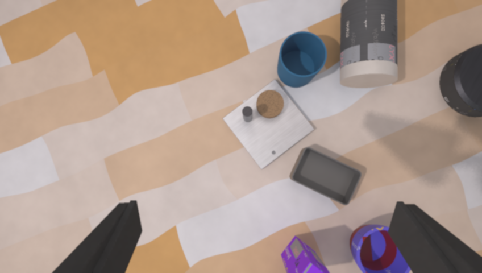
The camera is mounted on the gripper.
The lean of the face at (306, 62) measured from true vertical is 90°.
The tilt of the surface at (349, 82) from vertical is 0°.
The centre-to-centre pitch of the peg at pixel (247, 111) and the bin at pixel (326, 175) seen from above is 11.9cm.
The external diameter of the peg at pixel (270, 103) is 3.4cm.
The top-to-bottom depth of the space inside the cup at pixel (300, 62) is 5.0cm.
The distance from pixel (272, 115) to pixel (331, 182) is 11.3cm.
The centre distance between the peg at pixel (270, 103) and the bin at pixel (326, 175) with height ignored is 11.1cm.
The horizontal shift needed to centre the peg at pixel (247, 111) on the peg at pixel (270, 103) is 3.2cm.
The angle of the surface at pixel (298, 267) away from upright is 0°.
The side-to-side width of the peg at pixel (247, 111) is 1.2cm.
